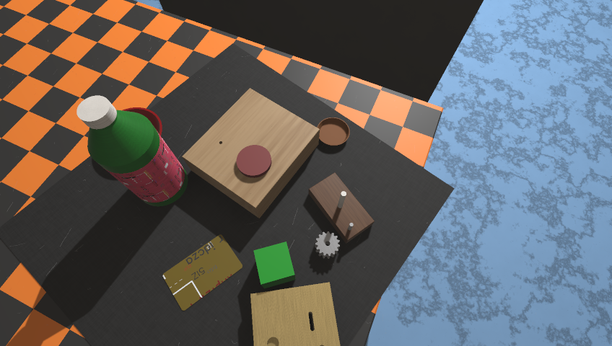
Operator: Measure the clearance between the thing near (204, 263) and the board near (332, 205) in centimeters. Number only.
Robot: 12.5
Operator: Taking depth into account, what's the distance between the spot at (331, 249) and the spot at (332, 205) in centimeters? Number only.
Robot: 6.0
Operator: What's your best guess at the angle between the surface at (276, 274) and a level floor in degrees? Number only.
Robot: 1
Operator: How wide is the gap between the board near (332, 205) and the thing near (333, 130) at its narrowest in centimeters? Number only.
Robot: 4.7
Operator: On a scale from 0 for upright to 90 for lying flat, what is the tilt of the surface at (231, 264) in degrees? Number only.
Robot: 90
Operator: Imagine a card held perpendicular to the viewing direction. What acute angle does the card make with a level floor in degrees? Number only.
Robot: 26
